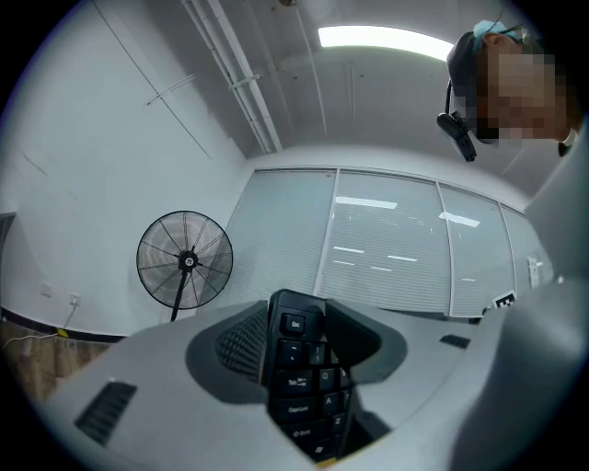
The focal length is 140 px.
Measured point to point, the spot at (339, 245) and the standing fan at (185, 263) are 46.6 in apart.
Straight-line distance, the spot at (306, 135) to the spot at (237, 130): 38.5 in.
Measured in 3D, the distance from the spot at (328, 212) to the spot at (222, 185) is 48.3 in.
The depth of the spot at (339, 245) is 41.8 in.
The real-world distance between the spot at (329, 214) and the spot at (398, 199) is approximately 26.3 in.
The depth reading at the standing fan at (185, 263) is 33.9 in.
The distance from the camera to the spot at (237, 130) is 61.3 in.
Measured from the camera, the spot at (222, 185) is 57.0 in away.
